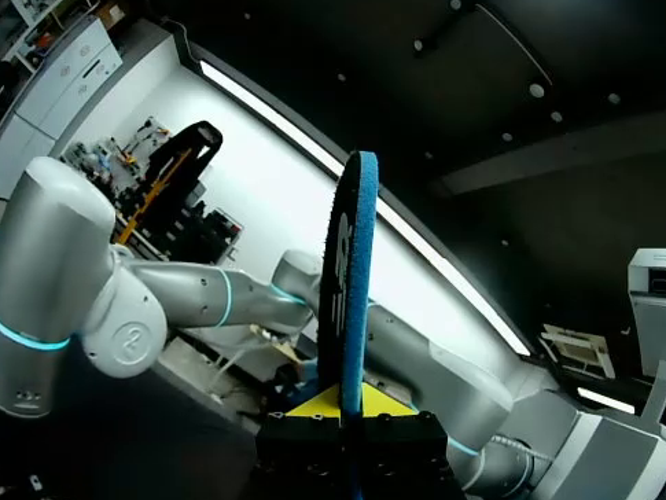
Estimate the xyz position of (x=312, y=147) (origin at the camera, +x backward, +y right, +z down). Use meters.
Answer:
(-2.969, -0.230, -1.094)

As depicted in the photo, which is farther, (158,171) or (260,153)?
(260,153)

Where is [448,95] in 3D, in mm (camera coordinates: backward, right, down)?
(-2122, 962, -1364)

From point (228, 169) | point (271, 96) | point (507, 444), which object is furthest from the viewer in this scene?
point (228, 169)

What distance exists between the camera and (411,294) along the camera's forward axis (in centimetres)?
344.4

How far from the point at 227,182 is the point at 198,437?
107.92 inches

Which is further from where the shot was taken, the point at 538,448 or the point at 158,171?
the point at 158,171

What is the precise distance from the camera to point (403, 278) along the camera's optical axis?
343.5cm

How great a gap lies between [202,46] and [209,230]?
2227mm

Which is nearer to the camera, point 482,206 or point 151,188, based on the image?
point 151,188

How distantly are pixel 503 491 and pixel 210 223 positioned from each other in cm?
284.7

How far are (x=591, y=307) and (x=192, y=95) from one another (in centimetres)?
560.5

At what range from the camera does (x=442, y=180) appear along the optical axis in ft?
9.292

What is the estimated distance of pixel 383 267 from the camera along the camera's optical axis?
3375 mm

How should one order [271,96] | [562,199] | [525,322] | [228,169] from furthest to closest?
1. [525,322]
2. [228,169]
3. [271,96]
4. [562,199]

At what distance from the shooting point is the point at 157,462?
1.366 feet

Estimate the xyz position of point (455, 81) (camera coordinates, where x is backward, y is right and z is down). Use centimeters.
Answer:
(-194.6, 96.2, -141.0)

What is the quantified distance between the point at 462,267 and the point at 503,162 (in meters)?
1.642

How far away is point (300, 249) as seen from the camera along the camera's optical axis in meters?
3.119

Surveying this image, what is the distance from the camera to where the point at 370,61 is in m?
2.361

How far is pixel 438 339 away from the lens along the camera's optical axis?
351.5cm

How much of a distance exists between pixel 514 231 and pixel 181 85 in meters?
4.374

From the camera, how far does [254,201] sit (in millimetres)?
3011
